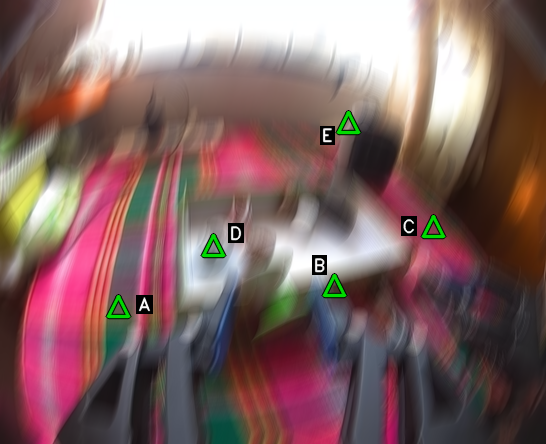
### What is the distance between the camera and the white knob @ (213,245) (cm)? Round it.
Looks like 20 centimeters.

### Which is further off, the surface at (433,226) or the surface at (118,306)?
The surface at (433,226) is deeper.

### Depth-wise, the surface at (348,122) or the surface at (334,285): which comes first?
The surface at (334,285), it seems.

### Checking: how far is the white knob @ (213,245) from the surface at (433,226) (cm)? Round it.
That's roughly 40 centimeters.

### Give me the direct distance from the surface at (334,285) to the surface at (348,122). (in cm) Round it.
That's roughly 28 centimeters.

